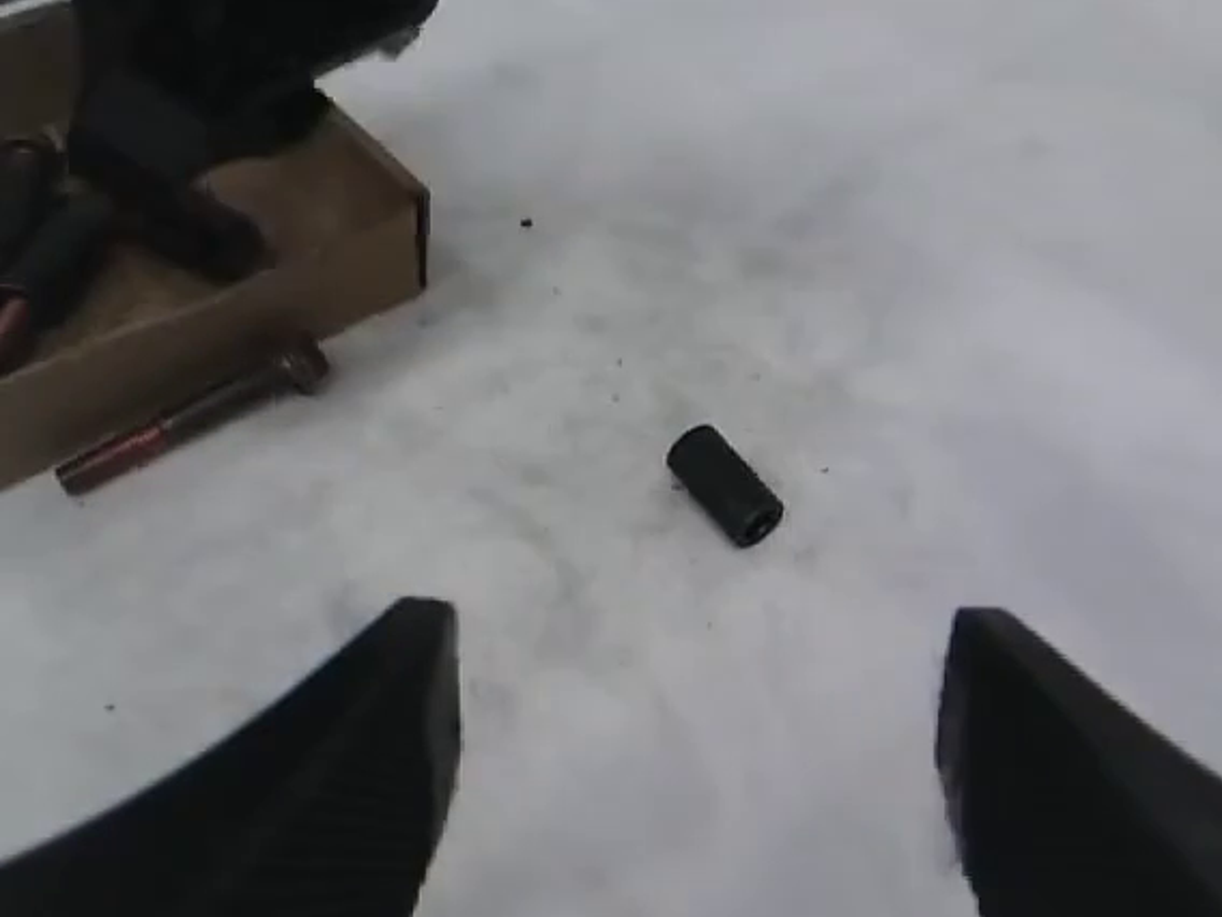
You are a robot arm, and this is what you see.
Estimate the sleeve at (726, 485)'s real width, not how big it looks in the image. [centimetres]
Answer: 1.9 cm
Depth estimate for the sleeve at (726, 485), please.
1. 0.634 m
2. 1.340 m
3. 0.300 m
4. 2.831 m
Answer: 3
